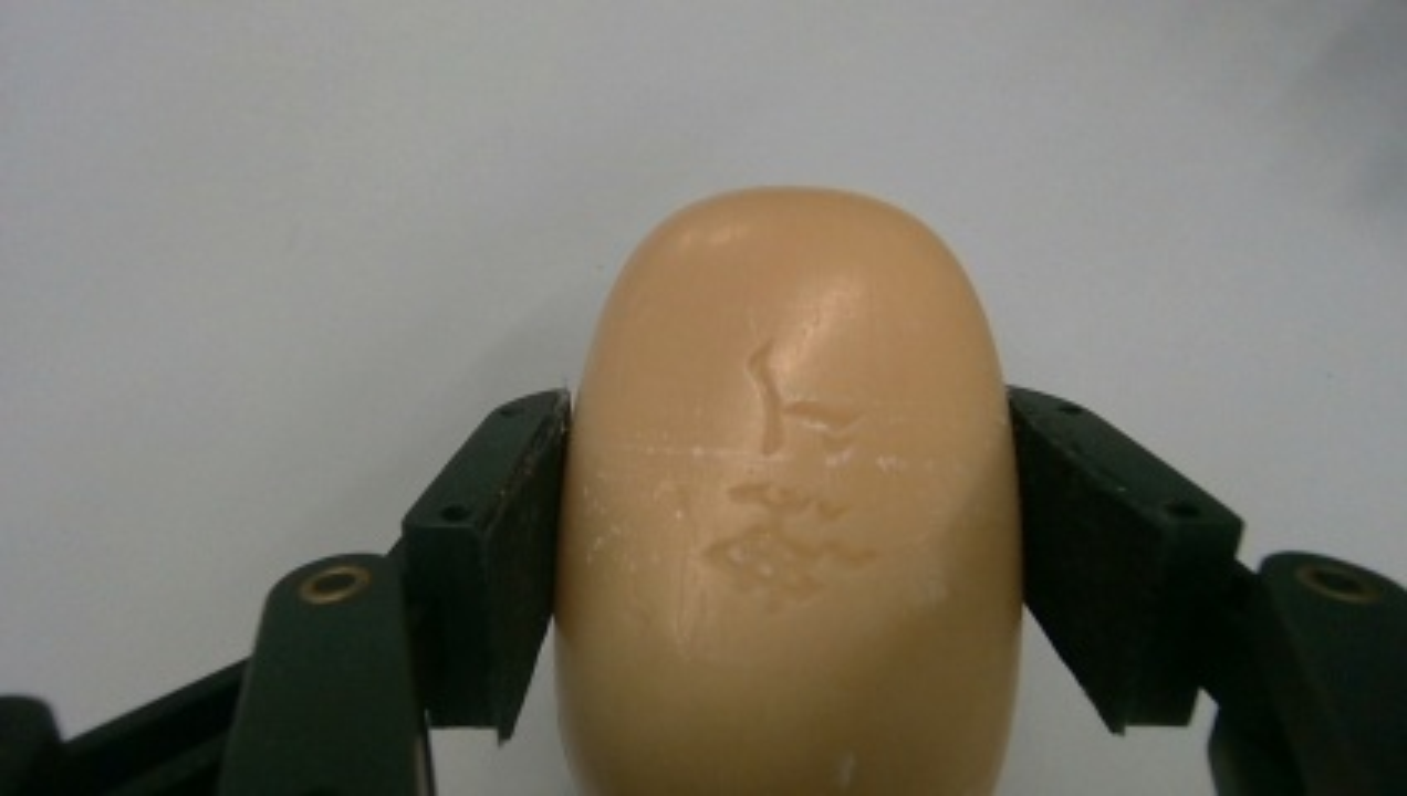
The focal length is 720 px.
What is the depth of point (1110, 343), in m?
0.17
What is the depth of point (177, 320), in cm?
17.4
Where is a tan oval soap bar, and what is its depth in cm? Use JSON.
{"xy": [788, 565], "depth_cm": 7.5}
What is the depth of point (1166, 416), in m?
0.16
